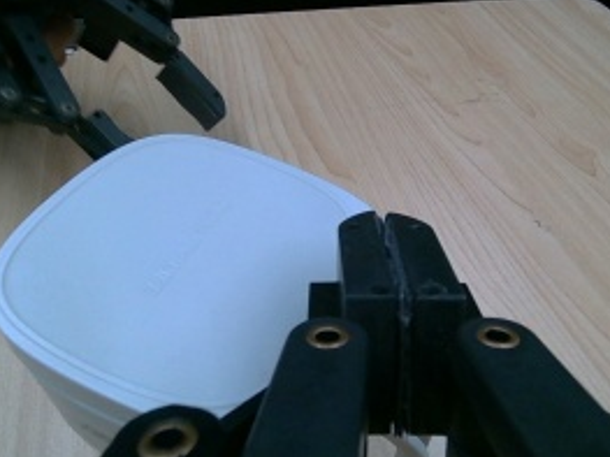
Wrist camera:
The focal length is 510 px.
Input: Could you estimate how far the rounded-square white lid @ x=161, y=265 is from the camera?
Output: 10.8 centimetres.
Input: Could you estimate how far the surface at x=402, y=251 is from the camera?
Output: 9.2 centimetres.
Input: Could you estimate how far the surface at x=184, y=381 is from the camera?
Output: 9.1 centimetres.
